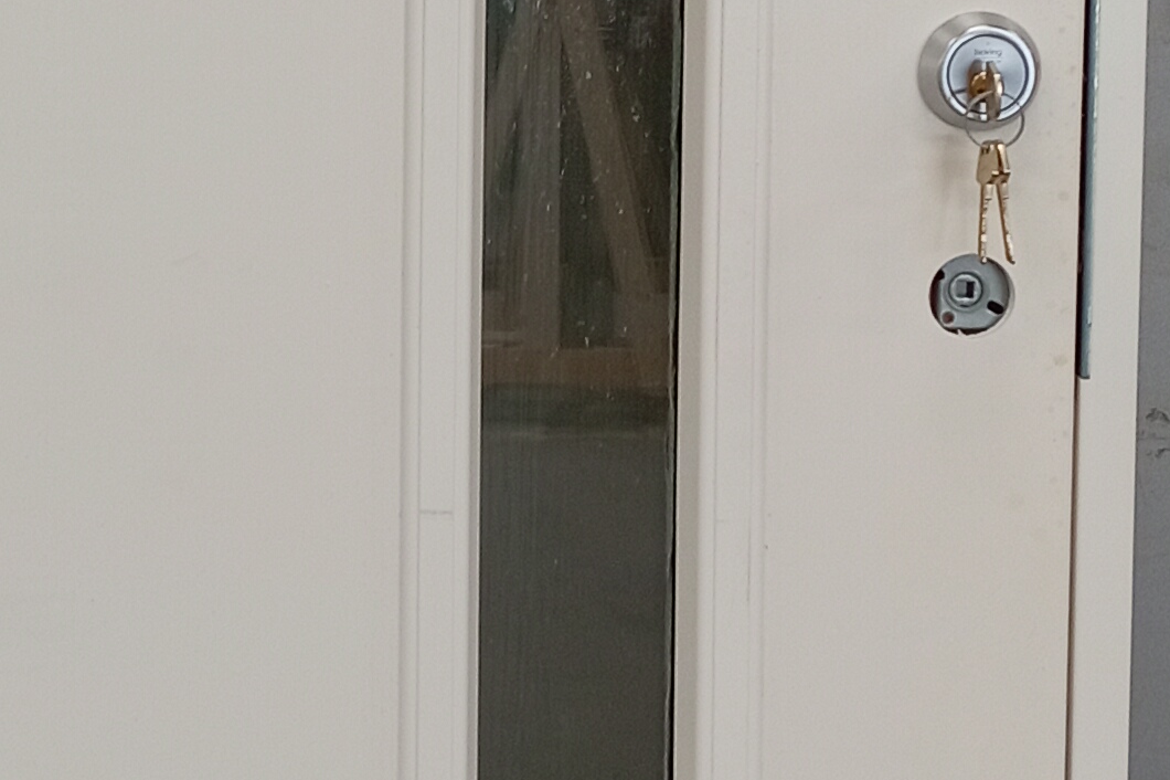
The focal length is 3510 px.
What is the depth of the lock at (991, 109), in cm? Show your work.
Edge pixels: (979, 14), (979, 333)
True size ≈ 15.2 cm
Apparent size = 333 - 14 = 319 px
Depth = focal length × true size / apparent size = 3510 × 15.2 / 319 = 167.2 cm
